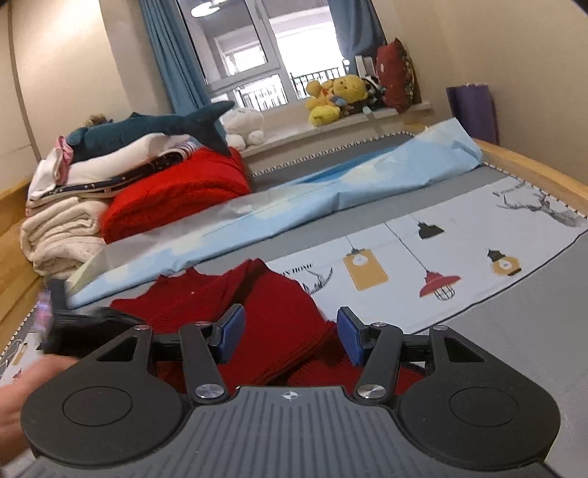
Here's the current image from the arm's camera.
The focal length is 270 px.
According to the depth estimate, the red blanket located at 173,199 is 0.834 m from the camera.
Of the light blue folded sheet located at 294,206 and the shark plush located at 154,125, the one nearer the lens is the light blue folded sheet.
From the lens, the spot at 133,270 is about 0.819 m away.
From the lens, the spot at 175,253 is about 0.822 m away.
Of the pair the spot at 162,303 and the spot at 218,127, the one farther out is the spot at 218,127.
